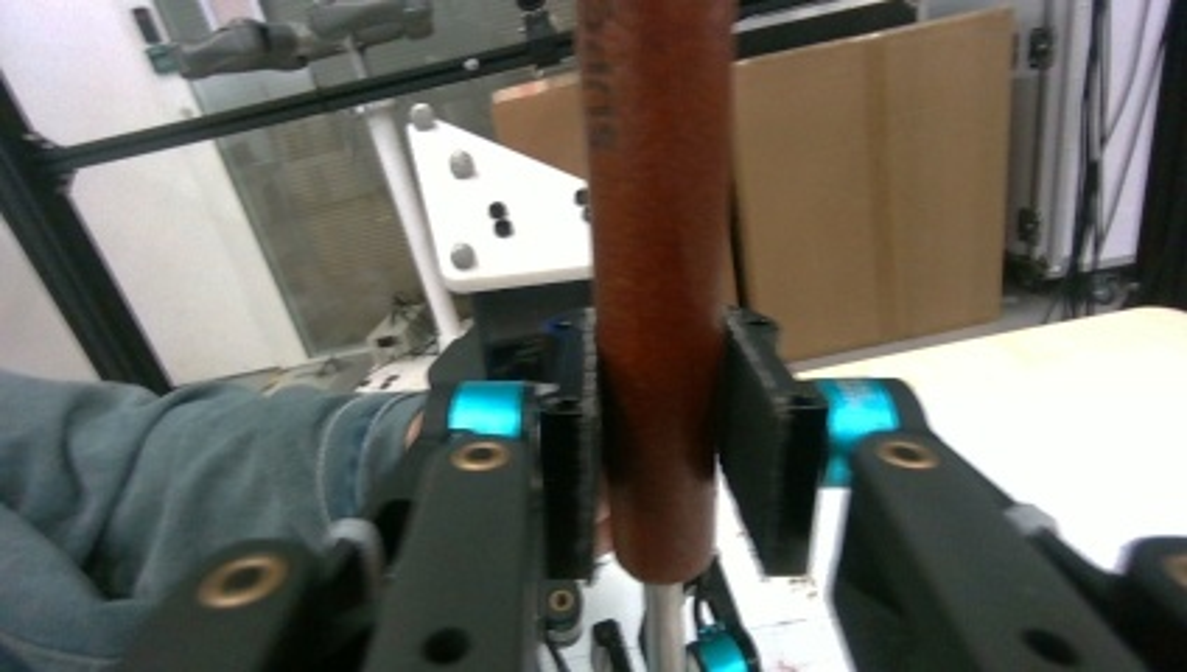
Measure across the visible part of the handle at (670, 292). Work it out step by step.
Real size ≈ 1.8 cm
Opposite edges: (594, 292), (723, 292)
Size in the image = 723 - 594 = 129 px
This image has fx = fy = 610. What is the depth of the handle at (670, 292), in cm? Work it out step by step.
Distance from the camera = focal length · real size / size in the image = 610 · 1.8 / 129 = 8.5 cm
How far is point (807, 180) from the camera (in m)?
1.69
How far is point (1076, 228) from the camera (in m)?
1.11
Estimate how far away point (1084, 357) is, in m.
0.49
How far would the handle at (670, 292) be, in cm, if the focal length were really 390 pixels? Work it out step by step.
Distance from the camera = focal length · real size / size in the image = 390 · 1.8 / 129 = 5.4 cm
